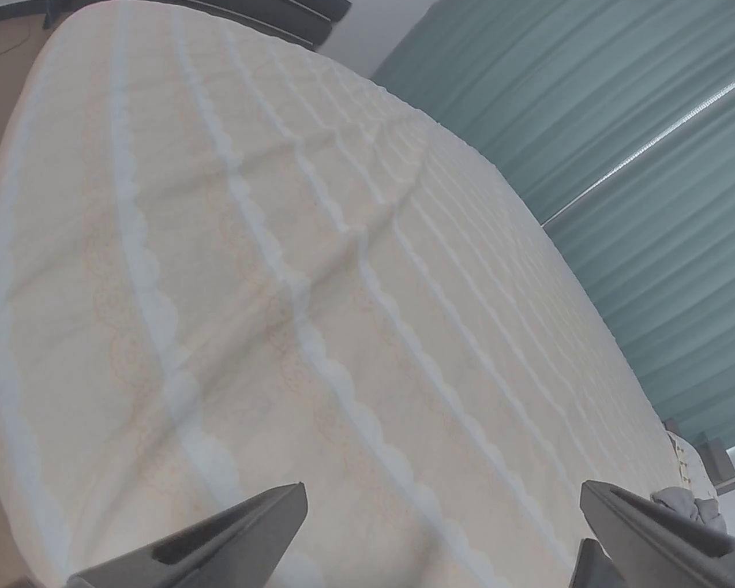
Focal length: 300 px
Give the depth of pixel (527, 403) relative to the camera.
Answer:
25.9 centimeters.
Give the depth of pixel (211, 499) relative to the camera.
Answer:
9.5 centimeters.
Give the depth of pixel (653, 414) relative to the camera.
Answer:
78.6 centimeters.
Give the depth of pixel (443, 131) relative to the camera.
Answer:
87.3 centimeters.
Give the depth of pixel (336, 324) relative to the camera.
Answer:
18.7 centimeters.
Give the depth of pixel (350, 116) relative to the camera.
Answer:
43.2 centimeters.
